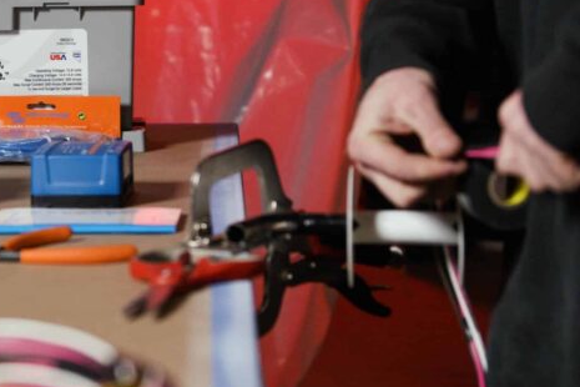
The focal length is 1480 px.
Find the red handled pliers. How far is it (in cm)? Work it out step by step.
Position in the image: (185, 274)
Opposite edges: (125, 307), (262, 256)
Span in pixels = sqrt((262 - 125)^2 + (307 - 256)^2) = 146 px
Actual span ≈ 9.9 cm
Depth = focal length * actual span / span in pixels = 1480 * 9.9 / 146 = 100.4 cm
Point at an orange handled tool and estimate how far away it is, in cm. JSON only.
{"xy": [53, 255], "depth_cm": 105.6}
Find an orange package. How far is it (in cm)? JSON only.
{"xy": [44, 112], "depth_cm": 158.7}
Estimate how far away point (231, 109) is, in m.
2.176
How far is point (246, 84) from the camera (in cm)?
217.0
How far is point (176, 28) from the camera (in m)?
2.154
